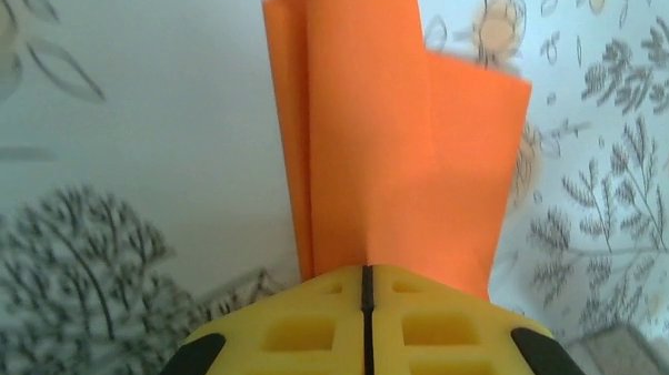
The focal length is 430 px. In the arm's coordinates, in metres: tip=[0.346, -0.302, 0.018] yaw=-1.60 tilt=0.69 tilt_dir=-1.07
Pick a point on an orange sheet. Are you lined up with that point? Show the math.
Orange sheet: pixel (401, 134)
Where the gripper would land, going straight down: (360, 278)
Error right in the picture ~ 0.006 m
Error up in the picture ~ 0.033 m
Picture right, in the arm's axes = (cos(yaw), sin(yaw)) = (cos(-1.60), sin(-1.60)) = (-0.029, -1.000)
Picture up, in the arm's axes = (-sin(yaw), cos(yaw)) = (1.000, -0.029)
Move = error right * picture right + error up * picture up = 0.006 * (-0.029, -1.000) + 0.033 * (1.000, -0.029) = (0.033, -0.007) m
Target = tip + move = (0.346, -0.302) + (0.033, -0.007) = (0.379, -0.309) m
Length of the move = sqrt(0.033**2 + (-0.007)**2) = 0.034 m
Lined up (within 0.02 m)? 0.034 >= 0.02, so no
